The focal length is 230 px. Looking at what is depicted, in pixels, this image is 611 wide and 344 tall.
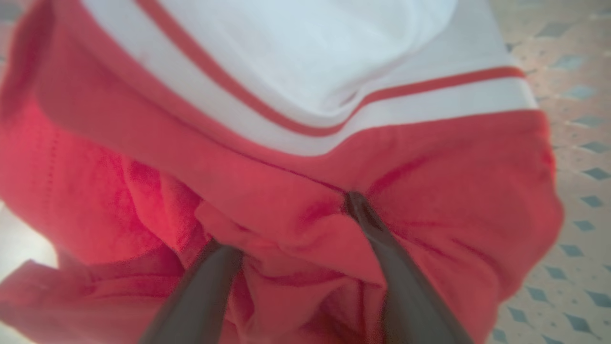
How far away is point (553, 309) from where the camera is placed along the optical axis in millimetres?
91

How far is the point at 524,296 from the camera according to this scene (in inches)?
3.99

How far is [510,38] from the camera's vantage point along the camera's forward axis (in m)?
0.118

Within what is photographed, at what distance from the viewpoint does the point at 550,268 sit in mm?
94

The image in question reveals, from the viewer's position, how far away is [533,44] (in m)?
0.121

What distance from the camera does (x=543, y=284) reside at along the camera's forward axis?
0.313 ft

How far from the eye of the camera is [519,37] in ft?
0.390

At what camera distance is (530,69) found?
124mm

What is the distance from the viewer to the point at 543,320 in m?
0.092
